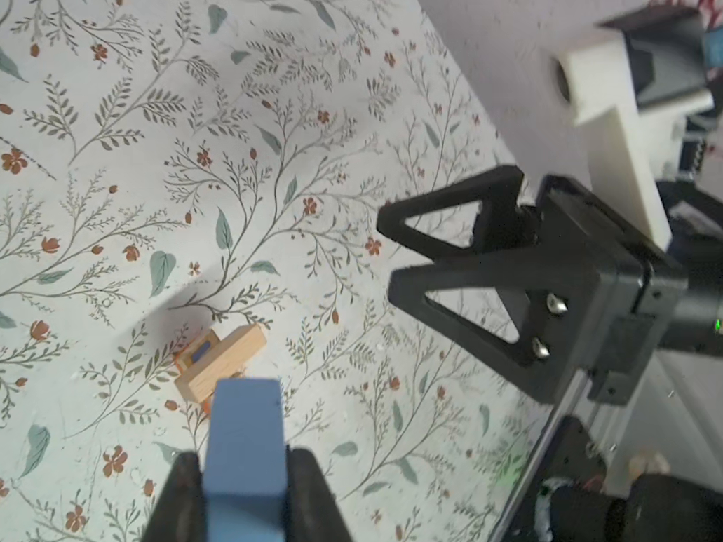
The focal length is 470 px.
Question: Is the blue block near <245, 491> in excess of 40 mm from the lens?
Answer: yes

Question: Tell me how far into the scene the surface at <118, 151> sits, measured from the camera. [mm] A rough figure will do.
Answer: Close to 323 mm.

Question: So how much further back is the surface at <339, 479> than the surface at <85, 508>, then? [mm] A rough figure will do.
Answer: The surface at <339, 479> sits 121 mm further back.

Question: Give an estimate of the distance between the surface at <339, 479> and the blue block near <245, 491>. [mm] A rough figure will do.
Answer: I get 346 mm.

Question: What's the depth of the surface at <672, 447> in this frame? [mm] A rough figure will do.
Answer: About 721 mm.

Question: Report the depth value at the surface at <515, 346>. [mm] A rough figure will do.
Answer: Approximately 234 mm.

